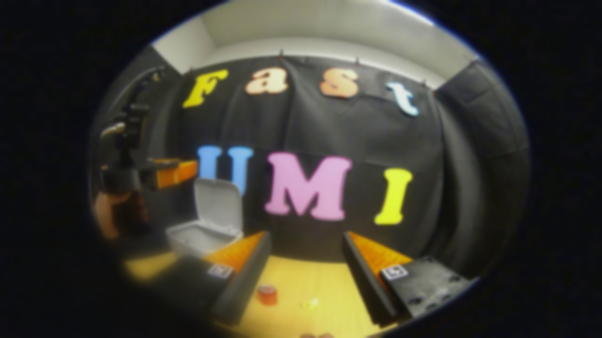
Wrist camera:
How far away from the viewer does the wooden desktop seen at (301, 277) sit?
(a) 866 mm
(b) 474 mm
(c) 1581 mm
b

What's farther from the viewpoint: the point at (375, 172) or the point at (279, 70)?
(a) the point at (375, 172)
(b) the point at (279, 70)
b

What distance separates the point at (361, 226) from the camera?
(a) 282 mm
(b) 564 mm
b

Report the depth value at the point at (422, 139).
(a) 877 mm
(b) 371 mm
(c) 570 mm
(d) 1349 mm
c

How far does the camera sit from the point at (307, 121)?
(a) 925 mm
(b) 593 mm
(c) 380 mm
b

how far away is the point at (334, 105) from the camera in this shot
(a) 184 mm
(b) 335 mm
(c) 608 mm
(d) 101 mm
c

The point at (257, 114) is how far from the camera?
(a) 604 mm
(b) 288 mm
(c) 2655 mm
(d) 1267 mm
a

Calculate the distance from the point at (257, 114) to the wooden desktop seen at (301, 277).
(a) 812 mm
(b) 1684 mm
a

